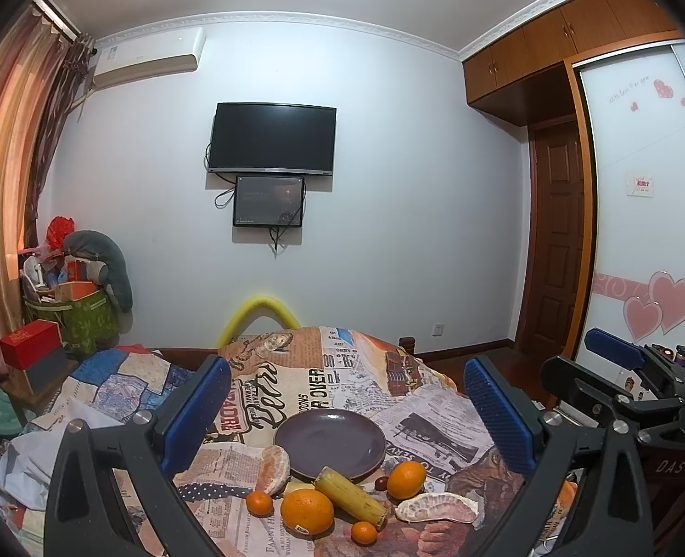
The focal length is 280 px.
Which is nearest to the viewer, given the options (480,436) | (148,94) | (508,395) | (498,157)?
(508,395)

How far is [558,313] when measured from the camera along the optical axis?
5.664ft

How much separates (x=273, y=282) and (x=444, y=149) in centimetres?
149.6

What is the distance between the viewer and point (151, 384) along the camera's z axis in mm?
790

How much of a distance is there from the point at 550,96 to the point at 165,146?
2.556 m

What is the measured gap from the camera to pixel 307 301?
68.04 inches

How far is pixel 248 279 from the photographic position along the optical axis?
1610mm

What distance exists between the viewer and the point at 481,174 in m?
1.910

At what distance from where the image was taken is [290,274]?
1672mm

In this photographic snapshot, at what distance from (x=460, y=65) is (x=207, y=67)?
195.5cm

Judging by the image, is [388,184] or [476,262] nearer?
[388,184]

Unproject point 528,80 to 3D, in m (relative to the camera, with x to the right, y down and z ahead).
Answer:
(1.166, -1.257, 1.158)

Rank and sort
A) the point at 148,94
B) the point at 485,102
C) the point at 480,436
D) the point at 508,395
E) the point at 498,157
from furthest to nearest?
the point at 498,157, the point at 485,102, the point at 148,94, the point at 480,436, the point at 508,395

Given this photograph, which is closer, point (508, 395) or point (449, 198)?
point (508, 395)

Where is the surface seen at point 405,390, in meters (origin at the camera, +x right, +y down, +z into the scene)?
(0.155, 0.279, 0.651)

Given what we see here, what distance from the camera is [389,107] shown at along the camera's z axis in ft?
5.396

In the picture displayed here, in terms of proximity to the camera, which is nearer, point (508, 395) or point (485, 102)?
point (508, 395)

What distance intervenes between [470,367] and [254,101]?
6.042ft

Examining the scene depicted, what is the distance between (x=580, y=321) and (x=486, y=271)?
1077 mm

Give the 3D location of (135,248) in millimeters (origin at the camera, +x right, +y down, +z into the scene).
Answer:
(-1270, -179, 1382)

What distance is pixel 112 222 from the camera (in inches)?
51.52

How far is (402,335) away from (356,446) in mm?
1574

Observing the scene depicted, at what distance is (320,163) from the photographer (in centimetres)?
153.6
